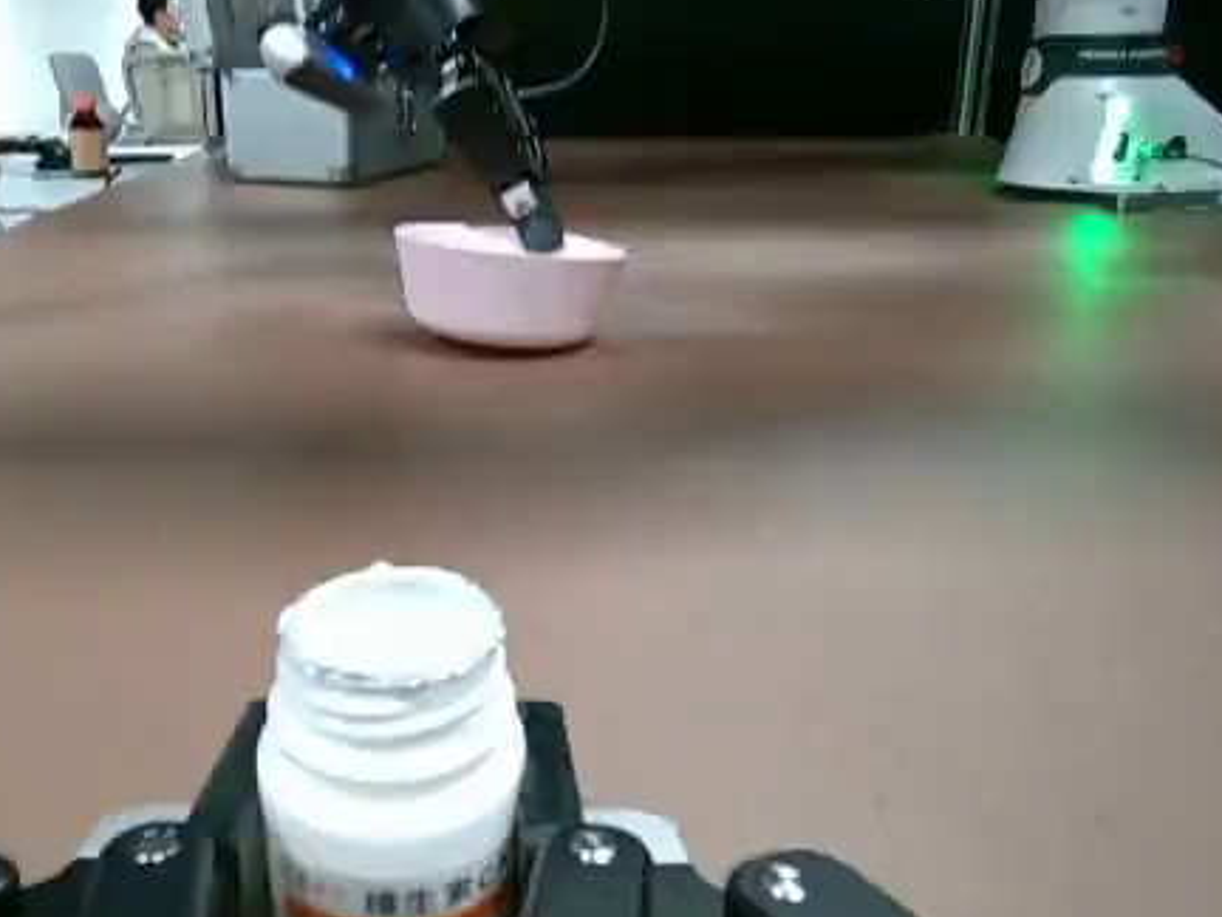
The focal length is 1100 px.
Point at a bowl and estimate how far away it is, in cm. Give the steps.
Pixel: (513, 284)
Opposite edges: (404, 277), (606, 297)
Span in pixels = sqrt((606 - 404)**2 + (297 - 277)**2) = 203 px
Actual span ~ 10.1 cm
Distance from the camera = focal length * actual span / span in pixels = 1100 * 10.1 / 203 = 54.7 cm
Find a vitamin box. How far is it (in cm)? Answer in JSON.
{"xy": [394, 810], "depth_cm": 12.3}
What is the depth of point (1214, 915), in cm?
19.9
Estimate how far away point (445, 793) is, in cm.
12.4
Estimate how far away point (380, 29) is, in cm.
59.7
